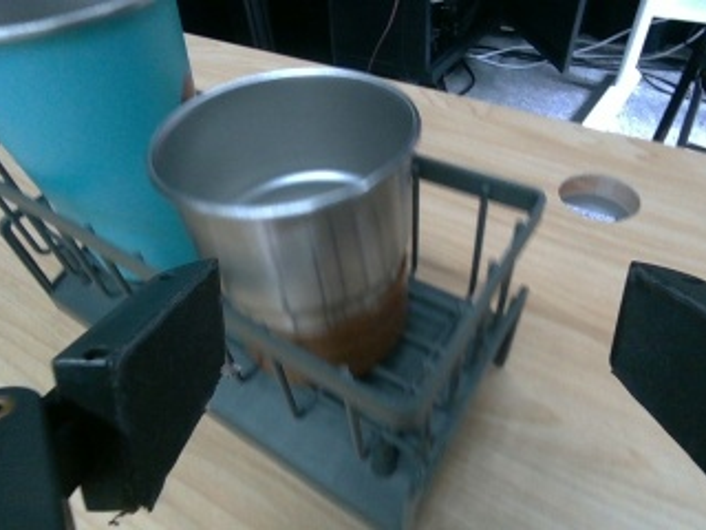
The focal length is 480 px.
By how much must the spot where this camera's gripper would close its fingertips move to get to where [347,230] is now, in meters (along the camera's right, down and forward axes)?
(-0.014, -0.015, 0.010)

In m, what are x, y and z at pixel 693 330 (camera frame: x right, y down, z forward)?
(0.052, 0.010, 0.070)

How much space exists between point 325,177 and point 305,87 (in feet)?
0.11

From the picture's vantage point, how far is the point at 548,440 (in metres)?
0.20

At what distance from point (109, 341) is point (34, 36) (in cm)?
11.3

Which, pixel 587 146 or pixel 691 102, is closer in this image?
pixel 587 146

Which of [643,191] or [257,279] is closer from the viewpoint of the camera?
[257,279]

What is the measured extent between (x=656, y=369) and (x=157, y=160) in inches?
5.18

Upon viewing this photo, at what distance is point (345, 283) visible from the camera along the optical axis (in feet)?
0.45

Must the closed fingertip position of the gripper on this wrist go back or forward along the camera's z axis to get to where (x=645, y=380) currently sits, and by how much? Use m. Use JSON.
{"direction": "back", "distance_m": 0.031}

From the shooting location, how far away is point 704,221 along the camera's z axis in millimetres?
282

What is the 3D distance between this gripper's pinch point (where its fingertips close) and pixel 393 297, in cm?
4.8

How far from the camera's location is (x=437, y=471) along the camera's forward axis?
19.4cm

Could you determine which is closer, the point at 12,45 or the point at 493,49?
the point at 12,45

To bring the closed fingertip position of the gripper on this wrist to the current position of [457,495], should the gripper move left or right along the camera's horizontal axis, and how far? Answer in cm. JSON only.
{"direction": "right", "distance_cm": 2.8}

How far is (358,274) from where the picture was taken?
137 millimetres

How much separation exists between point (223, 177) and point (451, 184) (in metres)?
0.08

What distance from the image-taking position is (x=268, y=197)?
0.584 ft

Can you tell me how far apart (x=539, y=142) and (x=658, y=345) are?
31.1 centimetres

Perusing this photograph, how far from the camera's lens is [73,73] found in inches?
5.67

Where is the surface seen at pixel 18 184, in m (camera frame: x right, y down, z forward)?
(-0.256, -0.062, 0.374)

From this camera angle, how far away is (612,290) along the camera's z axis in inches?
9.90

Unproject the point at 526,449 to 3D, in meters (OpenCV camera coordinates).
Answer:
(0.072, 0.077, 0.197)

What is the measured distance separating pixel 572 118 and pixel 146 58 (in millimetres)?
1632

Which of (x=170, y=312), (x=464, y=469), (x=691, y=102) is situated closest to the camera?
(x=170, y=312)

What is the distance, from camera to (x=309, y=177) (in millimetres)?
185

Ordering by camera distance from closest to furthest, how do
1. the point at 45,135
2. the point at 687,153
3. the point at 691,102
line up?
the point at 45,135 < the point at 687,153 < the point at 691,102
